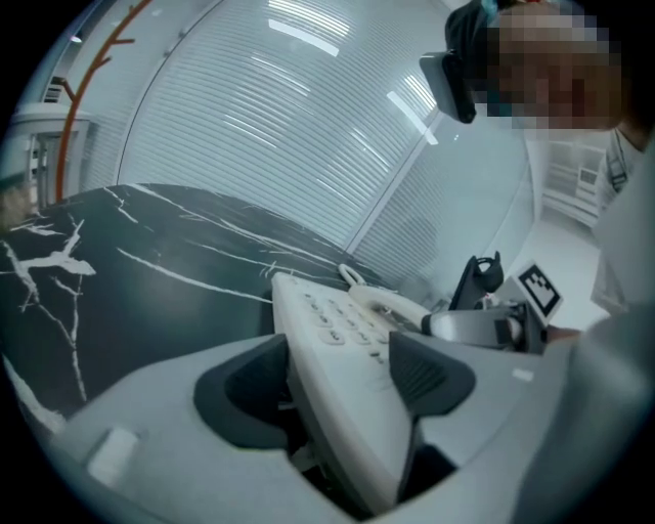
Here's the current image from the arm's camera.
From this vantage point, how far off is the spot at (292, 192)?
517 mm
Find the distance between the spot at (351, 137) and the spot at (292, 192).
300 mm
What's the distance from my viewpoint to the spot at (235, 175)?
429 mm
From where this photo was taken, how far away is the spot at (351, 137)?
472 mm
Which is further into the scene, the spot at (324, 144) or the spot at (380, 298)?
the spot at (324, 144)
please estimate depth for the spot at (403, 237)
701 mm
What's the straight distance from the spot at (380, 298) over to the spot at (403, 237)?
658 mm
